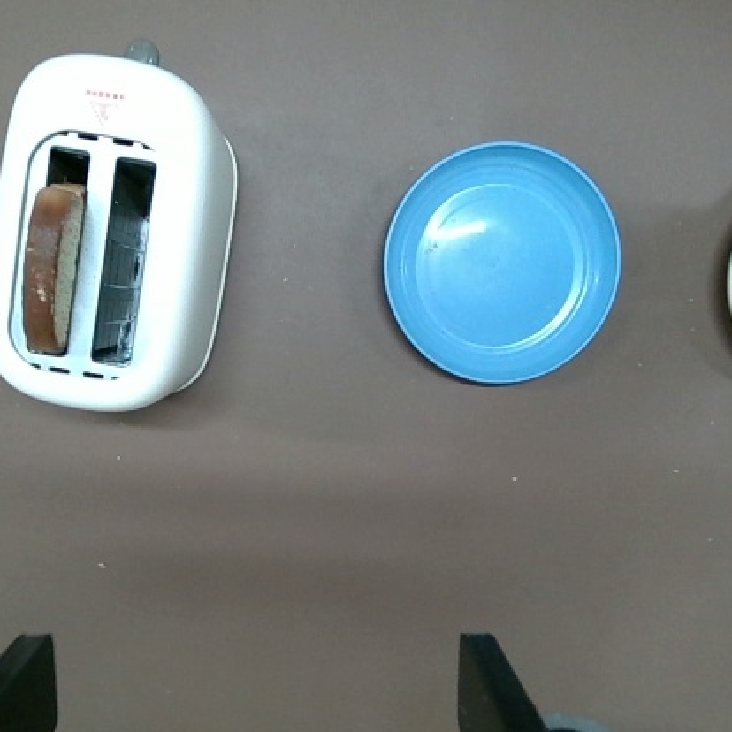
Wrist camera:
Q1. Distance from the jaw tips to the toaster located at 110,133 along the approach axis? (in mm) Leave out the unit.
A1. 275

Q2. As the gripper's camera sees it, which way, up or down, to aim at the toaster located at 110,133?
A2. up

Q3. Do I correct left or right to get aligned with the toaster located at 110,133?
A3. left

